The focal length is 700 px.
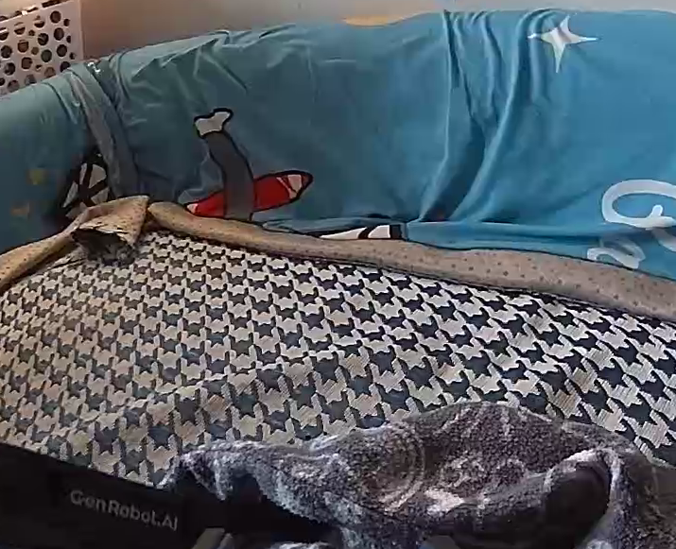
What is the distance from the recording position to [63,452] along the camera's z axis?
376mm

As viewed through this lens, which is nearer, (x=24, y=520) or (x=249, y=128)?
(x=24, y=520)

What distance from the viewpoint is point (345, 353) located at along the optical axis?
0.413 m

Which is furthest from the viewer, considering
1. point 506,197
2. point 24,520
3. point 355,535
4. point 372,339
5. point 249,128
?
point 249,128

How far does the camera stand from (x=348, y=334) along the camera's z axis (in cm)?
44.4

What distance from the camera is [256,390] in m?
0.401

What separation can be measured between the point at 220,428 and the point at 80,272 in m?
0.289

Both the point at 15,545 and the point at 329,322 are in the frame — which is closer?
the point at 15,545

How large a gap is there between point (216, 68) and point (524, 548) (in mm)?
547

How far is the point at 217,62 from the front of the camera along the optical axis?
2.110 feet

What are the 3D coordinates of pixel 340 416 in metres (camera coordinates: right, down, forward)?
(0.002, 0.076, 0.374)

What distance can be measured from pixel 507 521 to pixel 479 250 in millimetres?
294

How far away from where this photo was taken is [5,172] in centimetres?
65.9

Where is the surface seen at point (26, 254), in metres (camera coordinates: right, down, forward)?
(-0.294, -0.026, 0.627)

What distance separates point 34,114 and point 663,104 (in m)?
0.591

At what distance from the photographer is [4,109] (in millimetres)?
668

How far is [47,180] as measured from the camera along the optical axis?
0.701 meters

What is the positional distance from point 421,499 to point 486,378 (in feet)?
0.543

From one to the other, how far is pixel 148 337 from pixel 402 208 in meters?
0.217

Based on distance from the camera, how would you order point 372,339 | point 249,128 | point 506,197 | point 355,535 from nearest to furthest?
1. point 355,535
2. point 372,339
3. point 506,197
4. point 249,128

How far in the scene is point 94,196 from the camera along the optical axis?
0.733m

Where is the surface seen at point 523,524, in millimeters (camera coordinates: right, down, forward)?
(60, 79, 211)

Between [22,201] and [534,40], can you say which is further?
[22,201]
